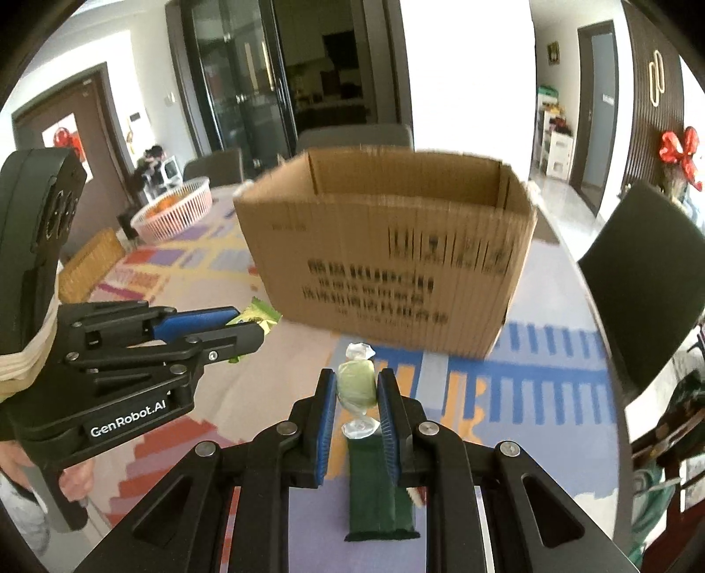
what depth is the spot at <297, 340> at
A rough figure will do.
28 centimetres
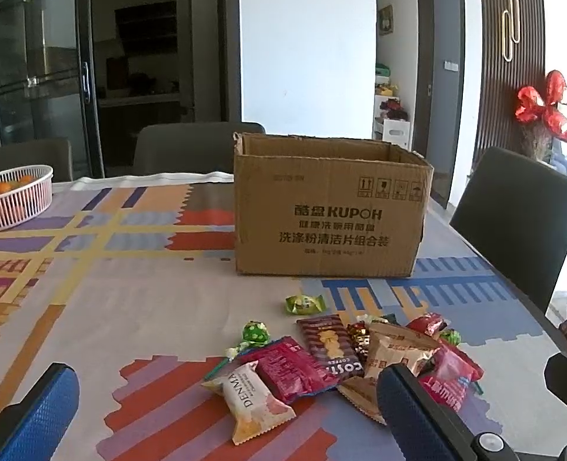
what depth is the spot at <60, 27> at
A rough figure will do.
134 centimetres
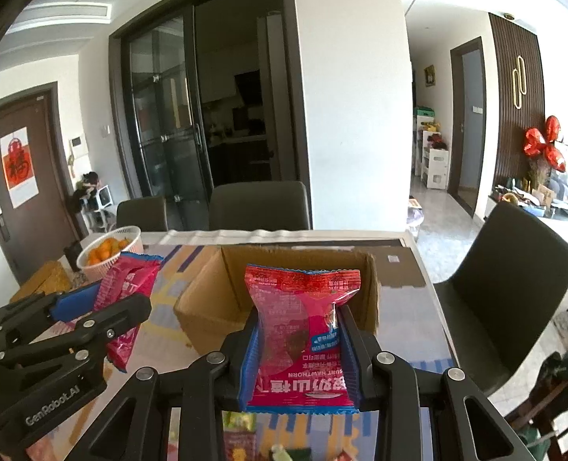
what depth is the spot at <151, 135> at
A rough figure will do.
164 centimetres
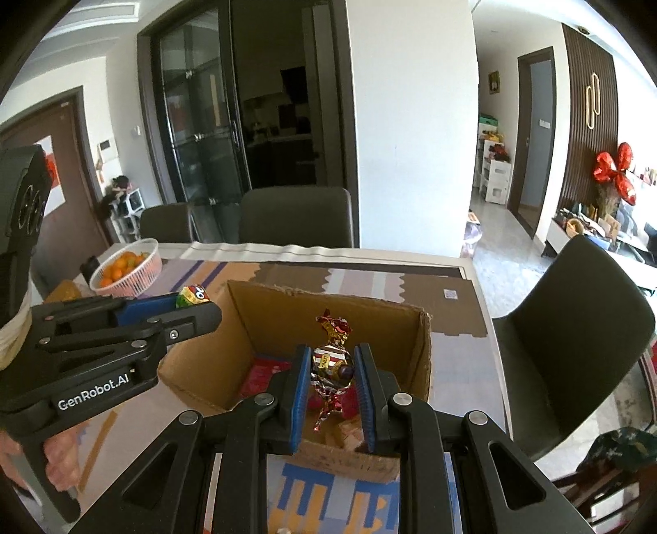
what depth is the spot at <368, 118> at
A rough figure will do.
100 centimetres
